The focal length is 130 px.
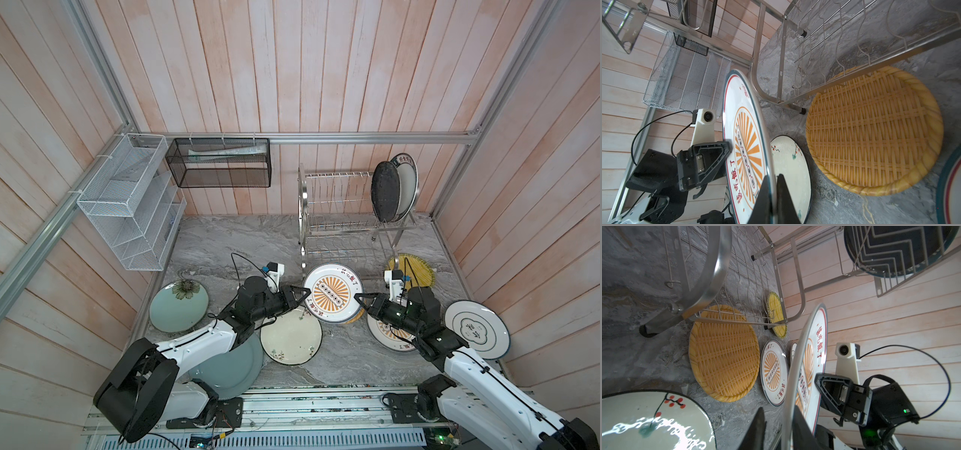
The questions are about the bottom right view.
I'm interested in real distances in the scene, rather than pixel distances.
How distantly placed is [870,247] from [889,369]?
597 mm

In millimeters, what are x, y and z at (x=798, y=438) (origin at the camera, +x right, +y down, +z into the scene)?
(11, 47, 66)

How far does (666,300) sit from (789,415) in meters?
0.220

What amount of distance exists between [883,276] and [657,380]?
1.355 ft

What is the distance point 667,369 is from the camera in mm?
169

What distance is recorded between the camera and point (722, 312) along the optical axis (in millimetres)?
245

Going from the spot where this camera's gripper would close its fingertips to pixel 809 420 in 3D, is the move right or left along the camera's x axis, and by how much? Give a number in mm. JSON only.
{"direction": "right", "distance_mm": 49}

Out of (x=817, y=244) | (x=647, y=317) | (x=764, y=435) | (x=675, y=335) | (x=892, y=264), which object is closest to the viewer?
(x=764, y=435)

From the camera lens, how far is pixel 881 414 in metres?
0.249

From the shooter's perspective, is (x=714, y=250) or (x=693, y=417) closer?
(x=714, y=250)

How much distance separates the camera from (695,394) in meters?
0.196

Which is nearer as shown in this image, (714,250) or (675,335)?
(714,250)

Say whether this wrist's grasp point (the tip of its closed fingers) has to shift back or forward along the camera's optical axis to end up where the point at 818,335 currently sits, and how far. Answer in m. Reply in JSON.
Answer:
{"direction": "forward", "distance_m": 0.101}

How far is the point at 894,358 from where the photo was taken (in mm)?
580

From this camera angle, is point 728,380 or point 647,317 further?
point 728,380

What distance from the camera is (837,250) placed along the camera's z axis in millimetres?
637

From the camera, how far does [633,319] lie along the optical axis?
0.148 meters

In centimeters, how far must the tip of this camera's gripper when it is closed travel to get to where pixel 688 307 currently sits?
11.3

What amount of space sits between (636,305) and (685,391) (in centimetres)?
11.9

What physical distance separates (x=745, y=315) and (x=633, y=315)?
0.180m

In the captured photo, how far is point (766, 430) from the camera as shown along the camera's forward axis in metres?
0.351

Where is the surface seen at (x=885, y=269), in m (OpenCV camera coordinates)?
(0.202, -0.127, 0.237)

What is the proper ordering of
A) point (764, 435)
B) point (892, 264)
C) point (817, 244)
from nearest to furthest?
point (764, 435), point (892, 264), point (817, 244)

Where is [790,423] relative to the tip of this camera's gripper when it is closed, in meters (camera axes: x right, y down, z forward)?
(0.009, -0.004, -0.016)

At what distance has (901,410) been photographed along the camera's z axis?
23.3 cm

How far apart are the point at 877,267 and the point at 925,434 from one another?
30.50 inches

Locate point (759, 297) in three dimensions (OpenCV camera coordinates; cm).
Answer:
(-6.2, -14.4, 43.7)
